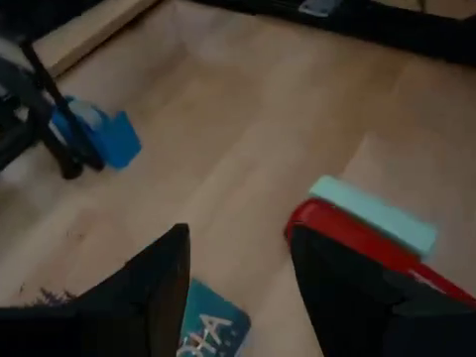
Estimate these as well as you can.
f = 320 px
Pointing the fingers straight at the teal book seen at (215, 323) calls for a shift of 0.6 cm left and 16.1 cm down.
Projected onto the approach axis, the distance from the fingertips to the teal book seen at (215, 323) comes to 12.8 cm.
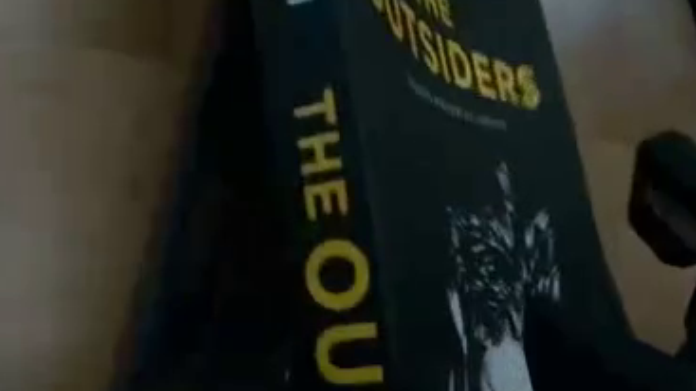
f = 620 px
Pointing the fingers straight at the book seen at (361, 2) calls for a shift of 1.0 cm left and 5.4 cm up.
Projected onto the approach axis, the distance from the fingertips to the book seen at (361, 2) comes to 1.3 cm.
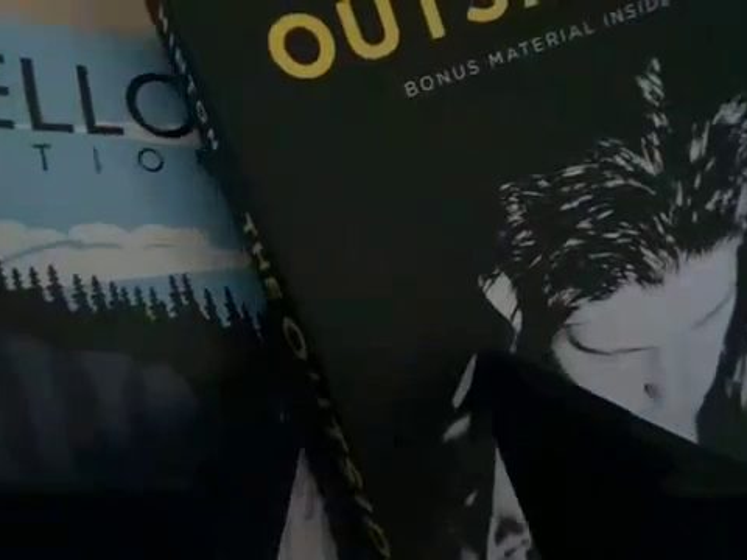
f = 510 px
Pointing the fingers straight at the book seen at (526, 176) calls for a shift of 2.8 cm right and 4.1 cm up.
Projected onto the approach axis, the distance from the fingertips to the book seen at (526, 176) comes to 1.0 cm.
